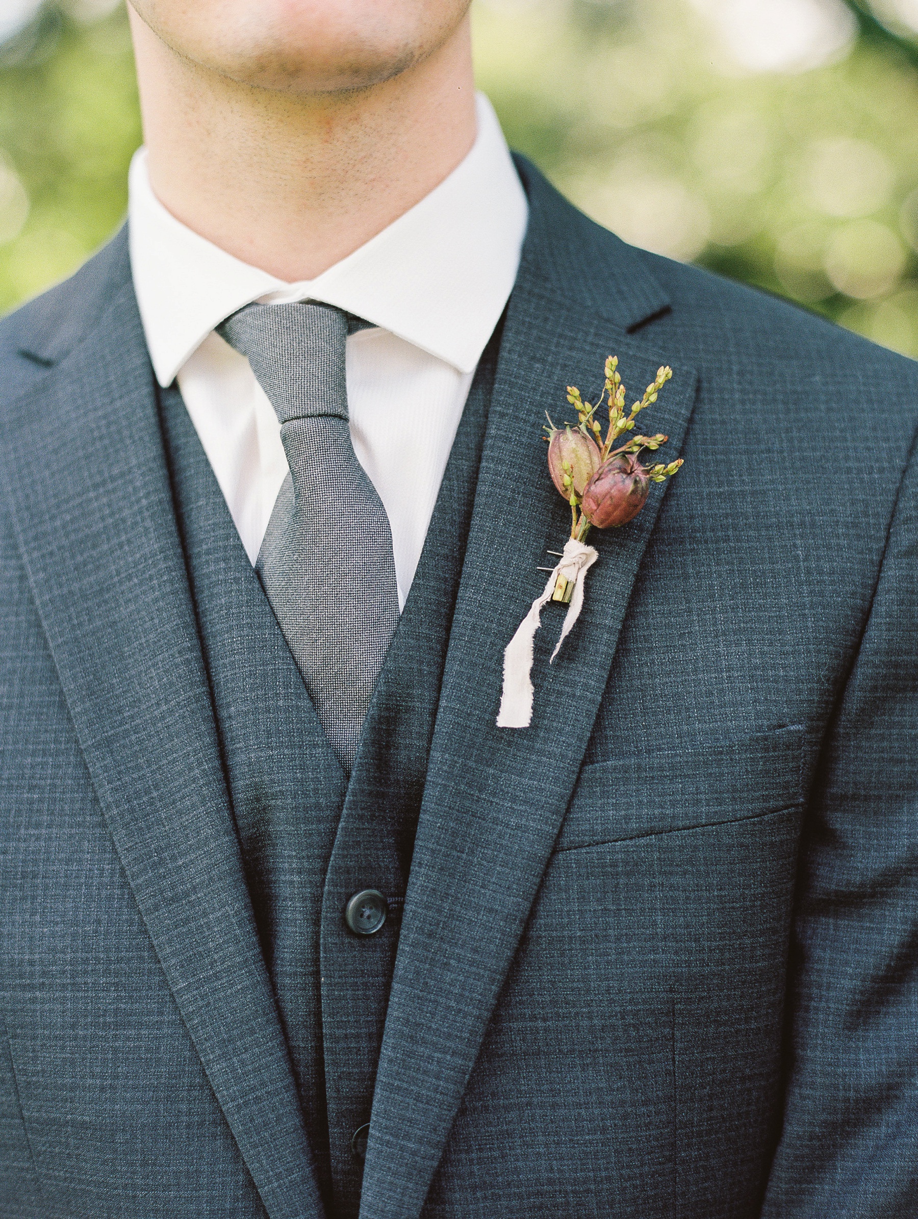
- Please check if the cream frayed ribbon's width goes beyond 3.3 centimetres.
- no
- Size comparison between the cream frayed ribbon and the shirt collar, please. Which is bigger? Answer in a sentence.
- The shirt collar is larger.
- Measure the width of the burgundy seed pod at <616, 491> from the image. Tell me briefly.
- Best guess: 2.0 centimetres.
